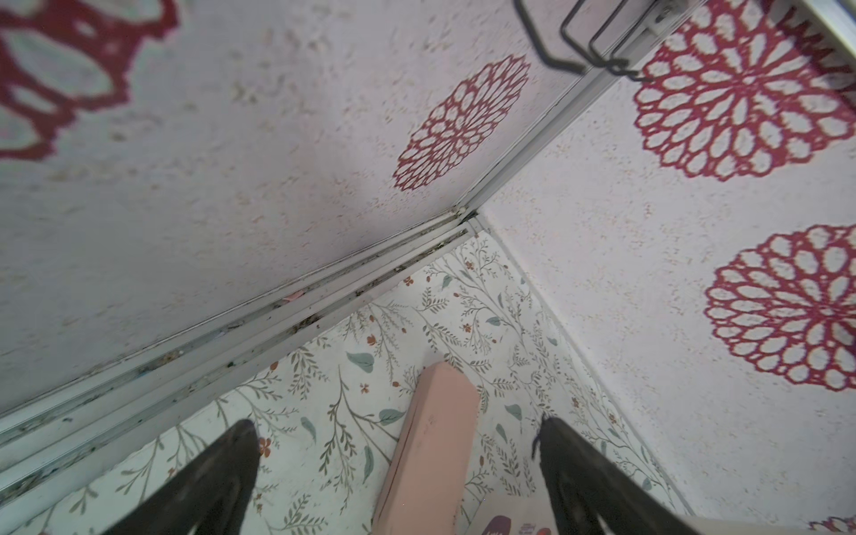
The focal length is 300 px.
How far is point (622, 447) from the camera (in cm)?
48.0
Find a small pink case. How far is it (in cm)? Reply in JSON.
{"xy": [426, 476], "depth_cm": 27.0}
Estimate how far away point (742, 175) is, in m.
0.371
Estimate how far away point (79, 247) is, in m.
0.145
